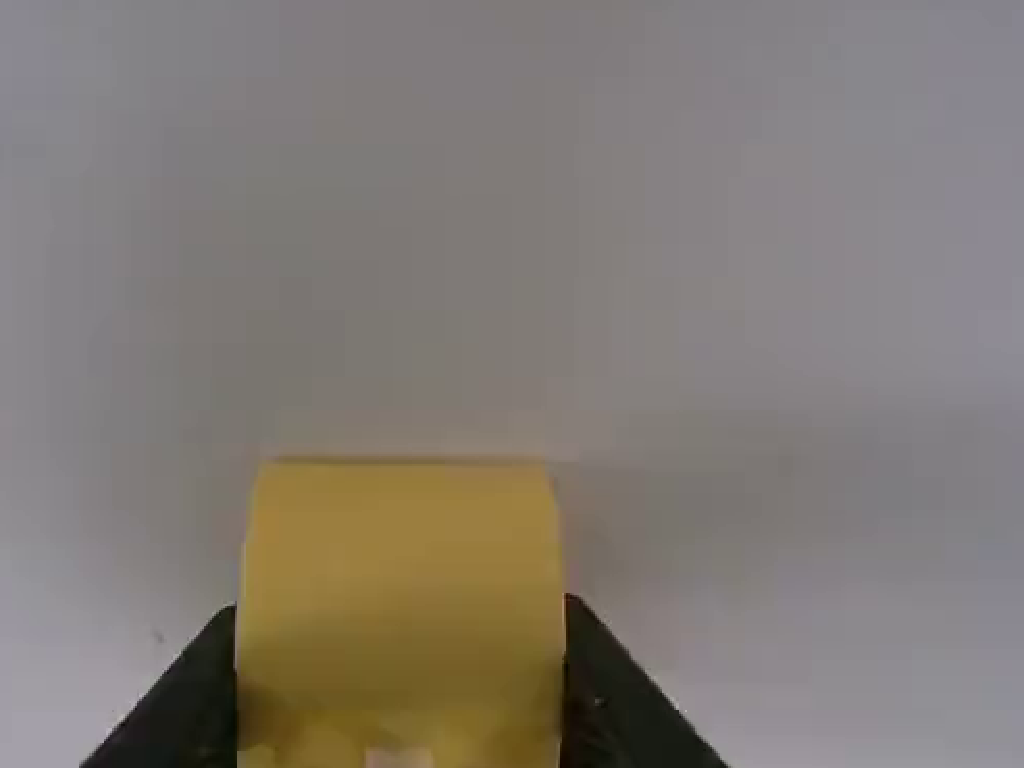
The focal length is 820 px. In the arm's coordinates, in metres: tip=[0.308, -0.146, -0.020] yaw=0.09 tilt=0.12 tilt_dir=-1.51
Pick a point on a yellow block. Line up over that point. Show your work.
Yellow block: pixel (400, 565)
Spot straight below the gripper: (400, 646)
Offset right in the picture ~ 0.000 m
Offset up in the picture ~ 0.019 m
Picture right, in the arm's axes = (cos(yaw), sin(yaw)) = (cos(0.09), sin(0.09)) = (0.996, 0.090)
Picture up, in the arm's axes = (-sin(yaw), cos(yaw)) = (-0.090, 0.996)
Move = offset right * picture right + offset up * picture up = 0.000 * (0.996, 0.090) + 0.019 * (-0.090, 0.996) = (-0.002, 0.019) m
New position = tip + move = (0.308, -0.146) + (-0.002, 0.019) = (0.306, -0.127) m
Distance to move = sqrt((-0.002)**2 + 0.019**2) = 0.019 m
Lined up to begin with (within 0.02 m)? 0.019 < 0.02, so yes
